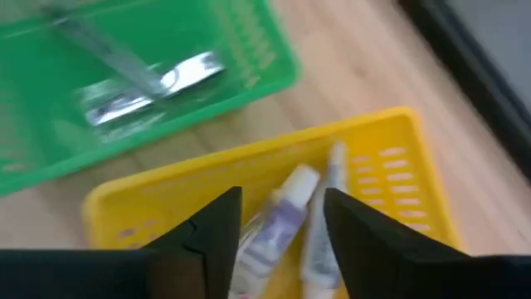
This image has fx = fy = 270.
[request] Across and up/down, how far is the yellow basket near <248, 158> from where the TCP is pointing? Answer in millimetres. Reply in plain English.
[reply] Jog 17 mm left and 11 mm up.
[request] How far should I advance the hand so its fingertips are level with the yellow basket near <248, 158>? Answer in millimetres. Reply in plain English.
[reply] 13 mm in the pointing direction.
